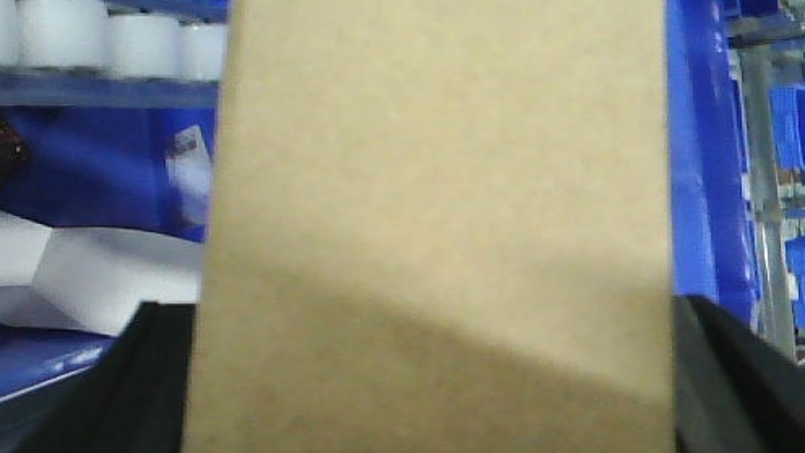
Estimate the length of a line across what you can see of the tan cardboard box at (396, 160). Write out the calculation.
True span ≈ 5.1 cm
Edge pixels: (218, 160), (667, 160)
Span in pixels = 667 − 218 = 449 px
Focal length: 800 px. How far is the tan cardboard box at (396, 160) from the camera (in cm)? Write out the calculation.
Depth = focal length × true span ÷ span in pixels = 800 × 5.1 ÷ 449 = 9.1 cm
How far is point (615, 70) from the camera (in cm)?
9.1
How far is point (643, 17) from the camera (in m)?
0.093
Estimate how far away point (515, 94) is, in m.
0.092
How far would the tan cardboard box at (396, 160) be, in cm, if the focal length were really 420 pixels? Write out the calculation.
Depth = focal length × true span ÷ span in pixels = 420 × 5.1 ÷ 449 = 4.8 cm
